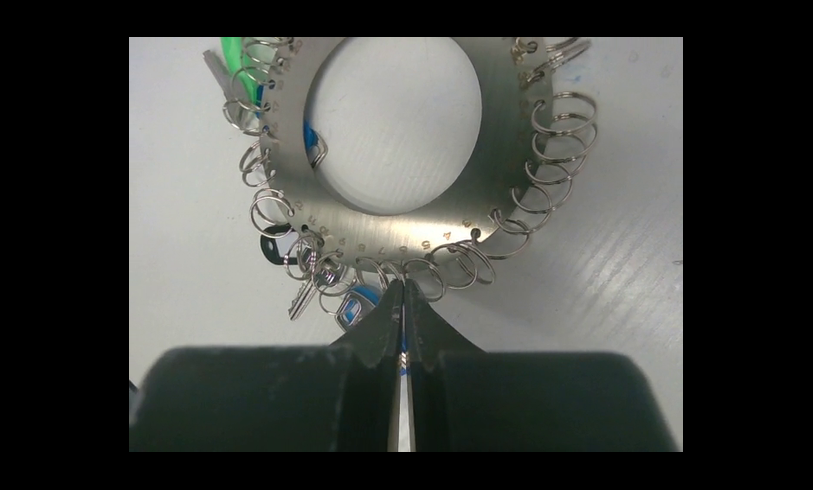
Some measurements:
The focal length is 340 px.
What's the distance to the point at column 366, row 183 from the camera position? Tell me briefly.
Roughly 16.2 cm from the viewpoint.
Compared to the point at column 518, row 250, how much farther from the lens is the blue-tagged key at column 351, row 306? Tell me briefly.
By about 3.0 cm.
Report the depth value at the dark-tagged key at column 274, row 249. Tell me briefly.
Estimated at 18.4 cm.
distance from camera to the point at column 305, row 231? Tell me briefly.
Looks like 16.7 cm.
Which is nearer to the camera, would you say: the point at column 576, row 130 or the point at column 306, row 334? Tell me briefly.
Should be the point at column 576, row 130.
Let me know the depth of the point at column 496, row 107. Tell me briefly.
About 13.4 cm.
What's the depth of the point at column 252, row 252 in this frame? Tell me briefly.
Close to 19.3 cm.
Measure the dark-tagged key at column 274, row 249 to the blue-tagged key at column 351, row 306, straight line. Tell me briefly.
Roughly 5.6 cm.
